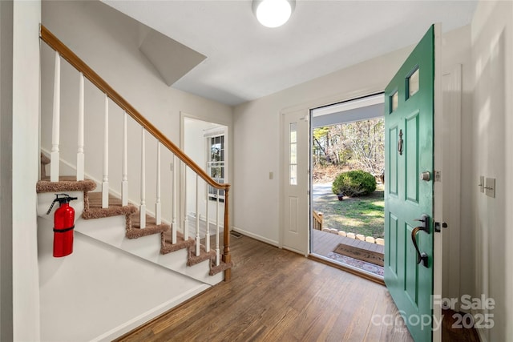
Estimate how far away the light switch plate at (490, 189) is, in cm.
114.6
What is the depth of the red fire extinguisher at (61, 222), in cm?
102.6
